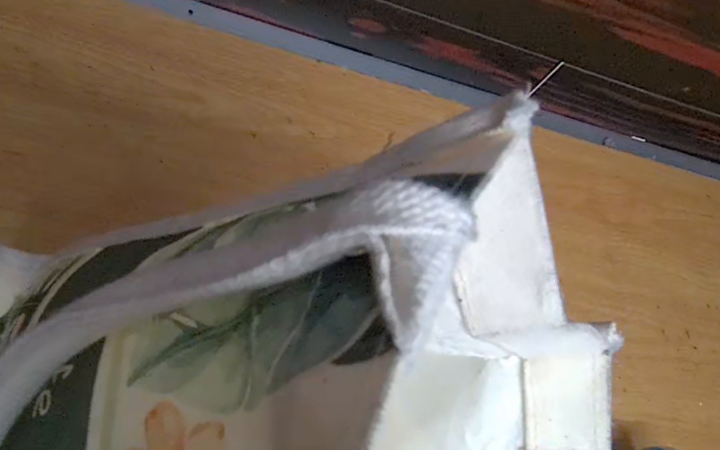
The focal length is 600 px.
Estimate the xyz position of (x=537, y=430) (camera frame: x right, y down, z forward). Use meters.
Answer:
(0.060, 0.067, 0.206)

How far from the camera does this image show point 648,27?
589mm

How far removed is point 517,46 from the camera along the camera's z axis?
599mm

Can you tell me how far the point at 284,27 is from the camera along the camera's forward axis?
56.4 centimetres

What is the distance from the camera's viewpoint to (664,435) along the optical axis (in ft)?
1.76

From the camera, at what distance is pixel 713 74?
0.65 meters

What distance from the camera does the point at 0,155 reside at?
38.3 centimetres

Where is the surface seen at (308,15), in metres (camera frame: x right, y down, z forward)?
(-0.048, -0.161, 0.556)

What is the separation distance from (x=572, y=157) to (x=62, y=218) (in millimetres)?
486

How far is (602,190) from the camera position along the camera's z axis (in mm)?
649

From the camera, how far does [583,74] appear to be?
0.63 metres

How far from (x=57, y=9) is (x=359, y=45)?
255 mm

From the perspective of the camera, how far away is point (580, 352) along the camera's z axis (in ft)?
0.70

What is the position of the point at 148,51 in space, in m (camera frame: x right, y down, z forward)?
(-0.162, -0.120, 0.473)
